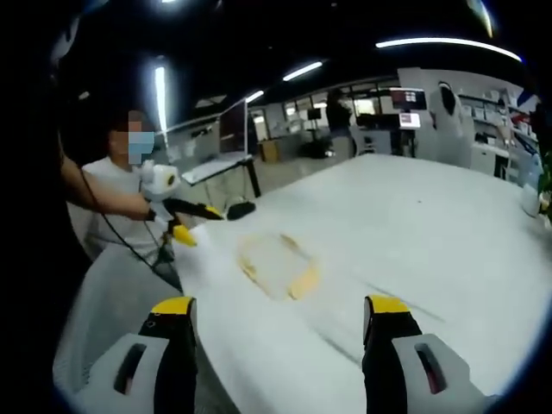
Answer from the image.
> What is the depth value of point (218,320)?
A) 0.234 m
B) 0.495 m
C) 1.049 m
A
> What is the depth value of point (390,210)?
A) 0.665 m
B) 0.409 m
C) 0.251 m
B
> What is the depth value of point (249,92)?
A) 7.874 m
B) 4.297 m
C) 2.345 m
B
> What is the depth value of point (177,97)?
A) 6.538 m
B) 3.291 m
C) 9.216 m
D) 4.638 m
B
